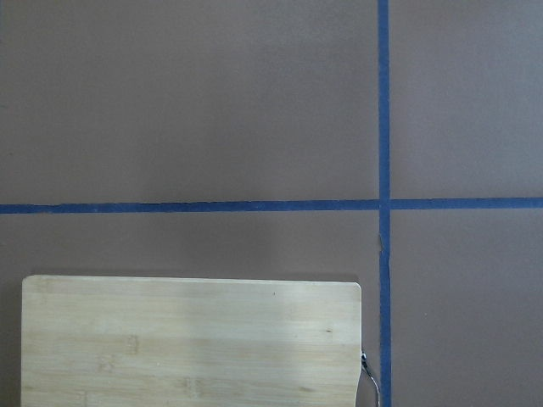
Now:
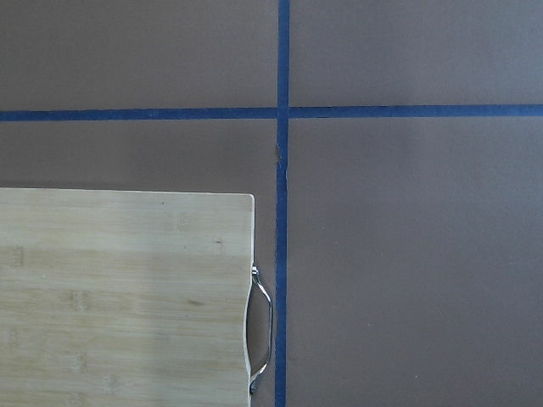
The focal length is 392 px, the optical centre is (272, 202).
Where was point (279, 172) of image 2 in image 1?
[382, 261]
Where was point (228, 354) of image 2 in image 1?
out of view
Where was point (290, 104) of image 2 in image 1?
[392, 197]
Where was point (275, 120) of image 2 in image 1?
[377, 212]
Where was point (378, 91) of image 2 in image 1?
[476, 184]
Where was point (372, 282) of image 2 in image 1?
[475, 367]
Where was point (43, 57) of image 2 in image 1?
[152, 151]
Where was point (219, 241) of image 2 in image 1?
[329, 330]
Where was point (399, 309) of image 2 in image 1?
[501, 392]
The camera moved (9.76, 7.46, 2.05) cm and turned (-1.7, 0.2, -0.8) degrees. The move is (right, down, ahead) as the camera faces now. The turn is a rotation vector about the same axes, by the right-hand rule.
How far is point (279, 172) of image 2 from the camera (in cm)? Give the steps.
Same point in image 1: (382, 261)
Lens distortion: small
With the camera's turn undone = (382, 261) rotated by (1.7, -0.2, 0.8) degrees = (379, 251)
Parallax in x = 379 - 279 = 100 px
Pixels from centre = 379 - 272 = 107 px
Depth = (focal length · move right - pixels from centre · move ahead) / parallax = (392 · 9.76 - 107 · 2.05) / 100 = (3825.92 - 219.35) / 100 = 3606.57 / 100 = 36.1 cm
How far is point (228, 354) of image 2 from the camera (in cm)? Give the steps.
Same point in image 1: out of view, so can't triangulate
Estimated depth ≈ 35.4 cm
